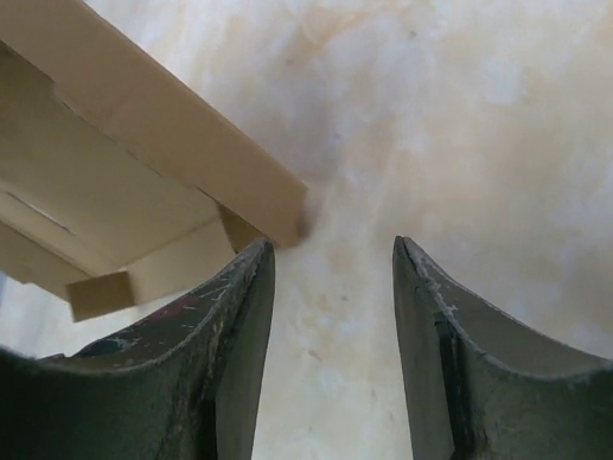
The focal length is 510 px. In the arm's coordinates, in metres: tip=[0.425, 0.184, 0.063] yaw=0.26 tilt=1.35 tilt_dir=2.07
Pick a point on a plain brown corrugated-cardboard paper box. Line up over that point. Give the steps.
Plain brown corrugated-cardboard paper box: at (65, 158)
Where the gripper would land: (430, 270)
Gap right in the image ≈ -0.178 m
Gap up in the image ≈ 0.075 m
Image right, in the arm's axes = (cos(yaw), sin(yaw)) = (cos(0.26), sin(0.26)) = (0.966, 0.257)
Image up, in the arm's axes = (-sin(yaw), cos(yaw)) = (-0.257, 0.966)
Move = gap right * image right + gap up * image up = -0.178 * (0.966, 0.257) + 0.075 * (-0.257, 0.966) = (-0.191, 0.027) m
Target = tip + move = (0.425, 0.184) + (-0.191, 0.027) = (0.234, 0.211) m
Length of the move = sqrt((-0.191)^2 + 0.027^2) = 0.193 m
Lined up already (within 0.02 m)? 0.193 >= 0.02, so no
